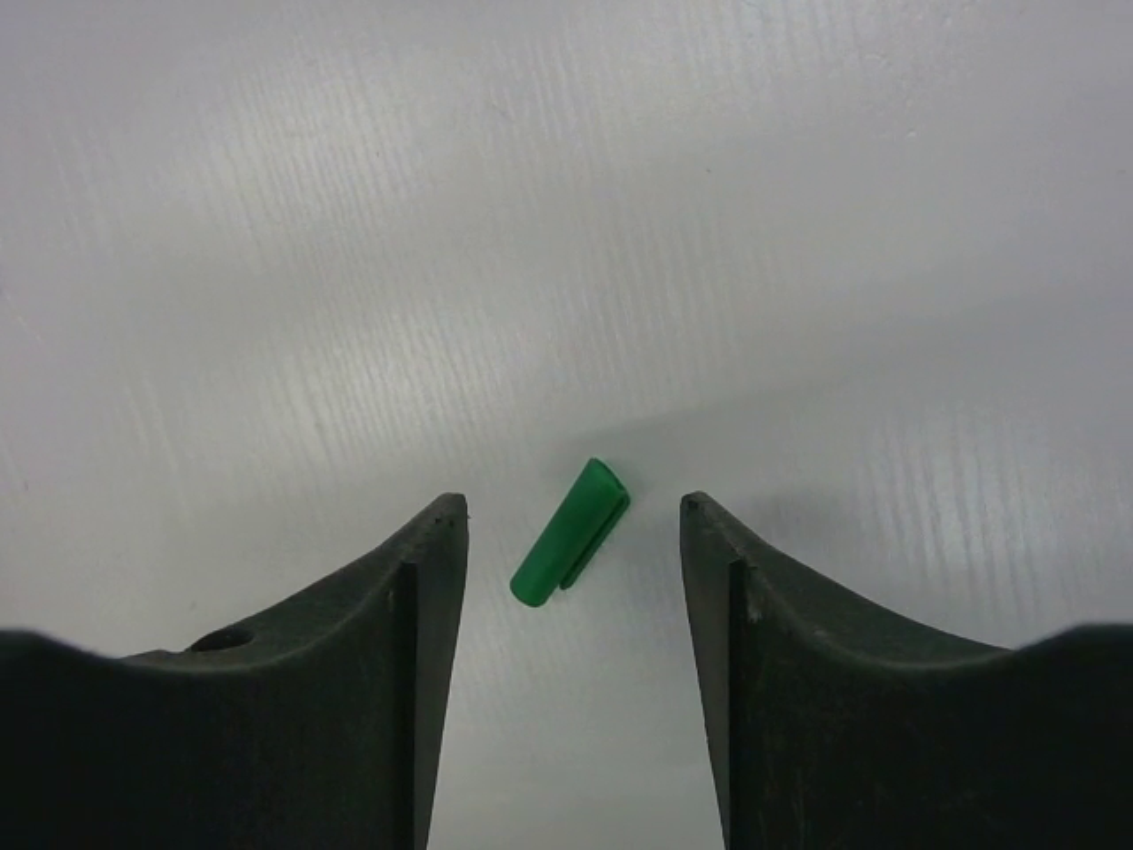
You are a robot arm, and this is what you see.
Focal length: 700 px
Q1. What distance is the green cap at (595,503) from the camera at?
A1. Approximately 17 cm

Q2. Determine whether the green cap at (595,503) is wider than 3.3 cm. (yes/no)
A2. No

